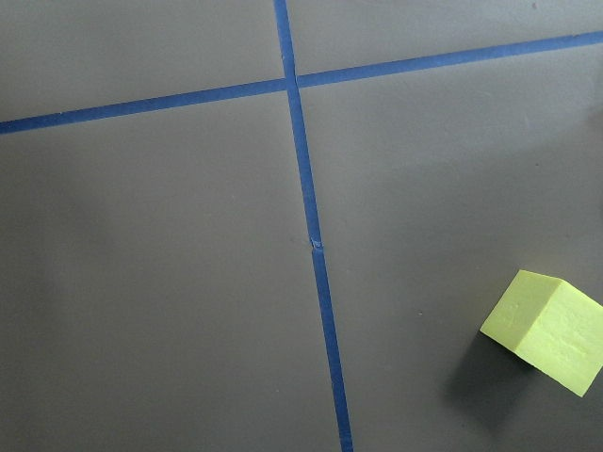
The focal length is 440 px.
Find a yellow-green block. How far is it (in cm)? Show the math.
Location: (543, 319)
Opposite edges: (530, 364), (579, 291)
Size in pixels = √((579 − 530)² + (364 − 291)²) = 88 px
True size ≈ 6.1 cm
Distance from the camera = focal length × true size / size in pixels = 440 × 6.1 / 88 = 30.5 cm
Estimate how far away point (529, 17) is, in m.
0.354
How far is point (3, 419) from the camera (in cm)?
36.0
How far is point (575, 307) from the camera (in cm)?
30.4
